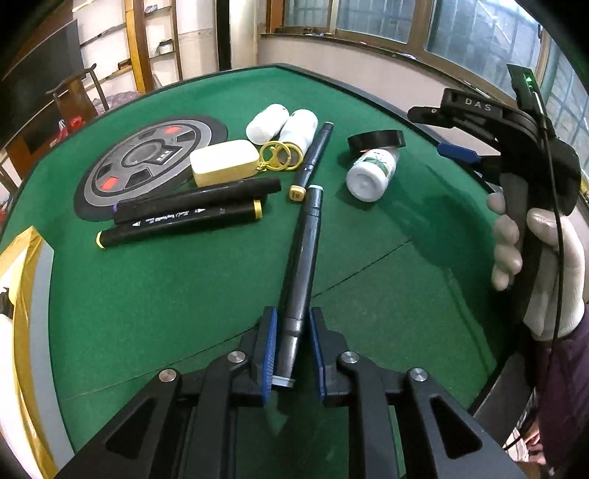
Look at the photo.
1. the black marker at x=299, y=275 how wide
Looks like 1.6 cm.
